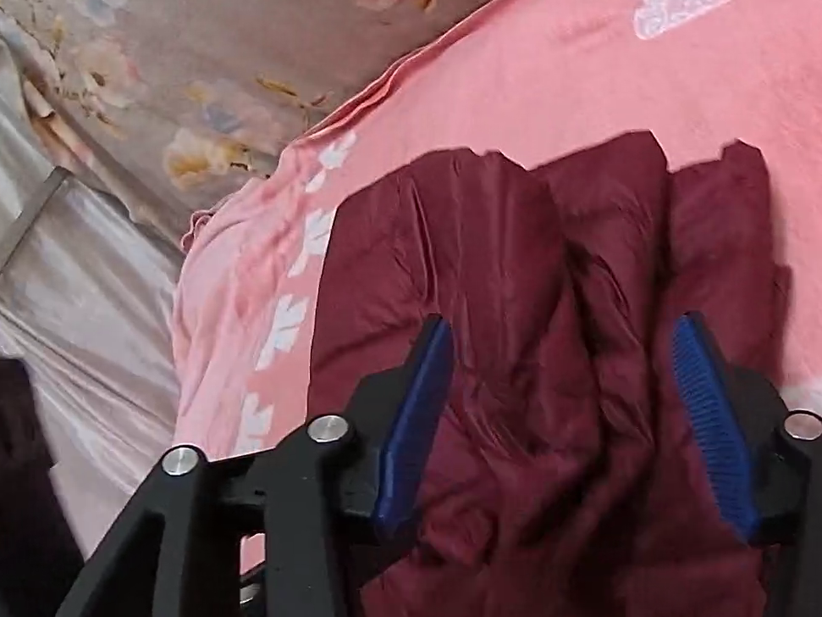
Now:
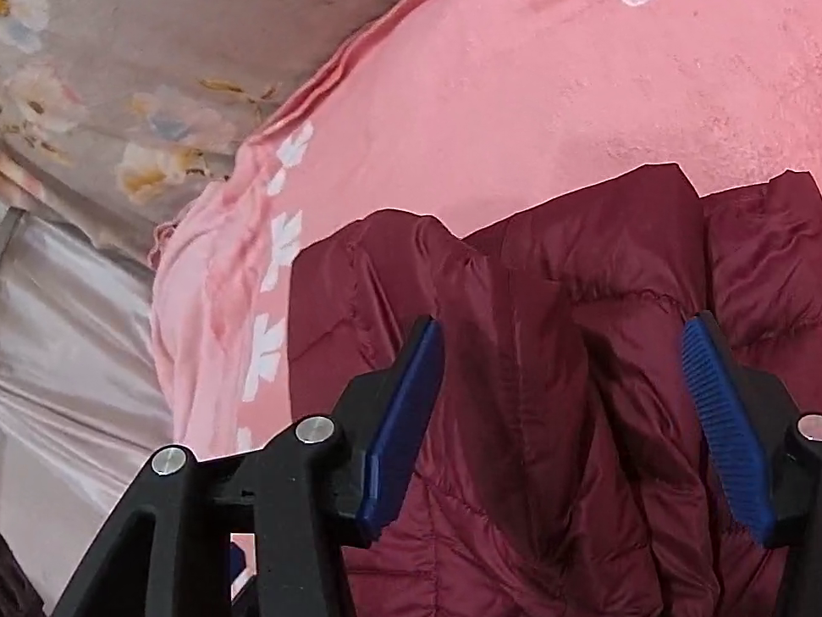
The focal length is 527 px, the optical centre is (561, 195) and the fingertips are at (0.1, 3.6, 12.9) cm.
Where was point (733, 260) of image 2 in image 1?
[687, 201]
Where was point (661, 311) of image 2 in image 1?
[625, 224]
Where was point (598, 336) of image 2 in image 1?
[577, 243]
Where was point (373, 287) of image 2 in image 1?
[415, 206]
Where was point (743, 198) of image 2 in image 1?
[703, 165]
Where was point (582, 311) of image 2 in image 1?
[568, 226]
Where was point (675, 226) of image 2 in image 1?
[643, 173]
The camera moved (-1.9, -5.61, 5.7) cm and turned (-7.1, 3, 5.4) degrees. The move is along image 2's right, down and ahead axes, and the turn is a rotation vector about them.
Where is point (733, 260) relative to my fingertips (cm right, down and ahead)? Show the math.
In image 1: (687, 201)
Lens distortion: small
Without the rotation = (687, 201) rotated by (7.1, -3, -5.4) degrees = (656, 125)
Shift in y = 125 - 260 = -135 px
Pixels from centre = 125 - 195 = -70 px
Depth = (focal length * move down - pixels from centre * move ahead) / shift = (527 * (-5.61) - (-70) * 5.7) / (-135) = (-2956.47 - (-399)) / (-135) = -2557.47 / (-135) = 18.9 cm
Right of the camera: about 6.5 cm
Down from the camera: about 2.5 cm
From the fingertips = (right, down, depth) - fingertips = (6.5, 2.5, 18.9) - (0.1, 3.6, 12.9) = (6.4, -1.1, 6.0) cm
Between the fingers? no
